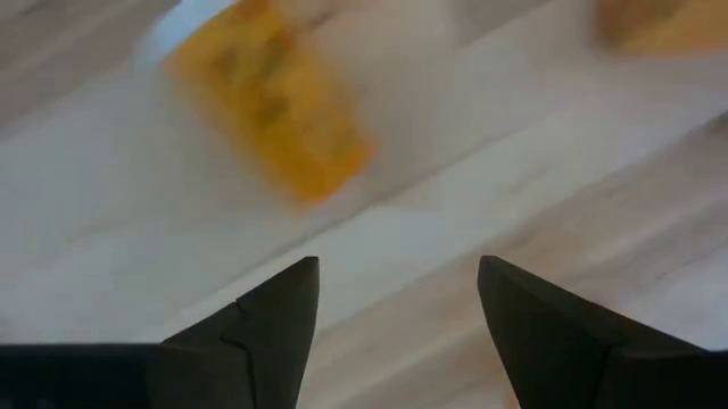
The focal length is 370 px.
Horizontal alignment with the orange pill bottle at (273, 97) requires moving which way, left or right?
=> left
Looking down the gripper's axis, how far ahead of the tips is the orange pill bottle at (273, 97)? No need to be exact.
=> 6 cm
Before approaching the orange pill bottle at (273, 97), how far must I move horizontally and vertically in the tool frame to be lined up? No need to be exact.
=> 5 cm to the left / 4 cm up
